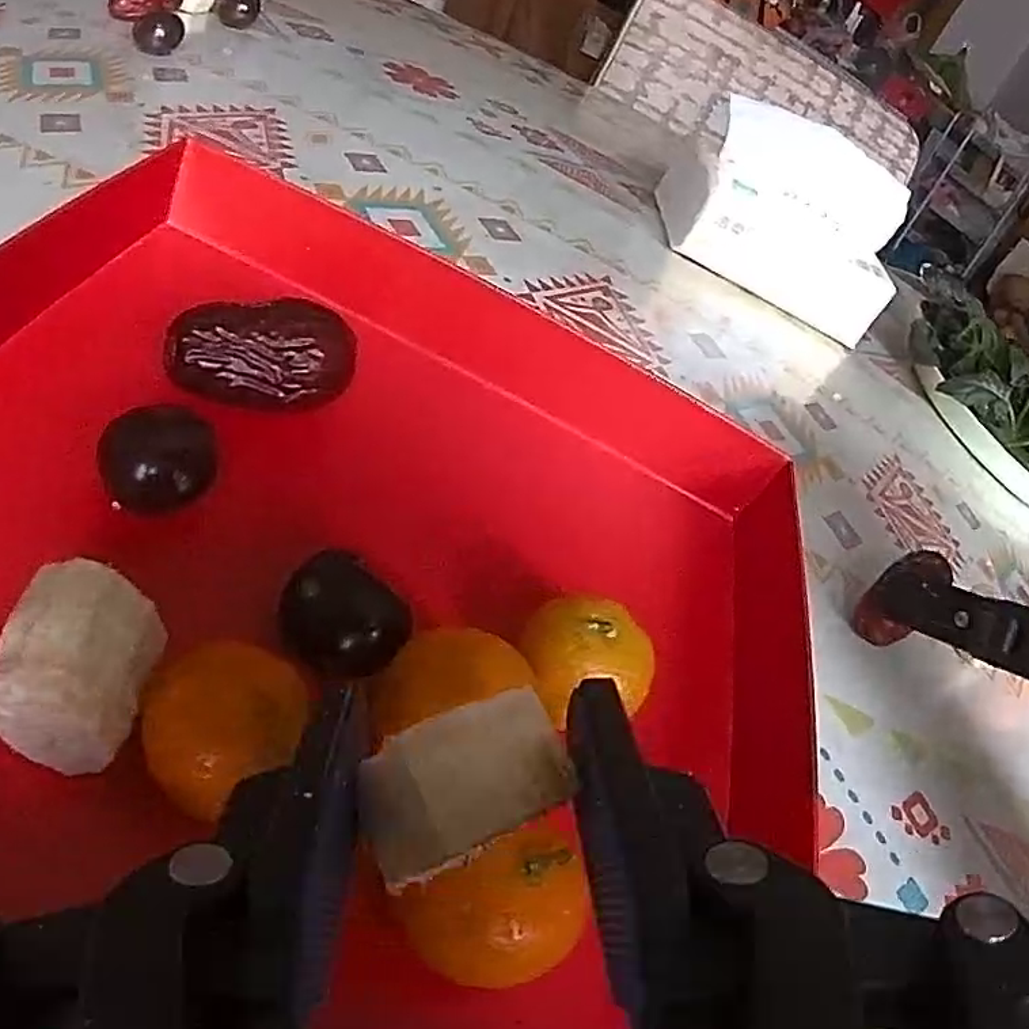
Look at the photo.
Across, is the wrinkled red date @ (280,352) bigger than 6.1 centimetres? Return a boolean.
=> false
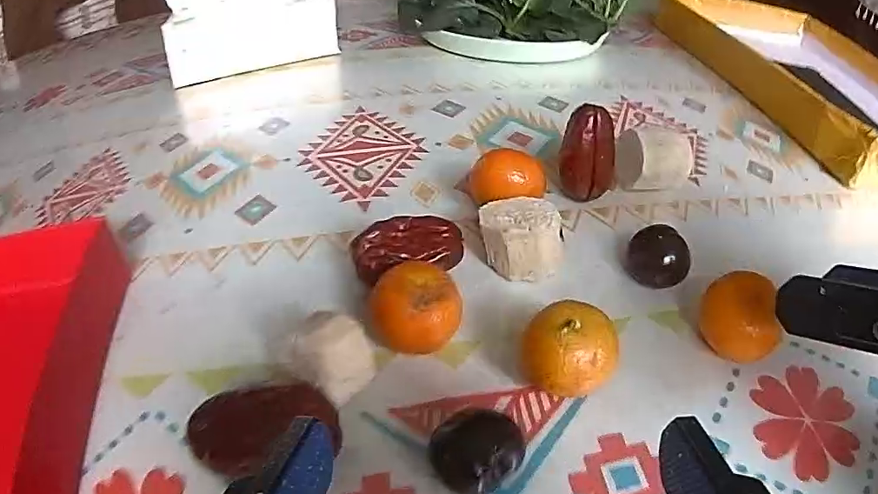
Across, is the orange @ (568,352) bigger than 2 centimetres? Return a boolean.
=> true
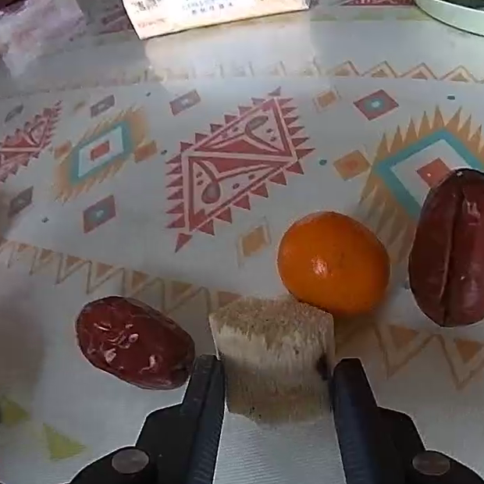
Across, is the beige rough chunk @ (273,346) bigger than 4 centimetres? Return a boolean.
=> false
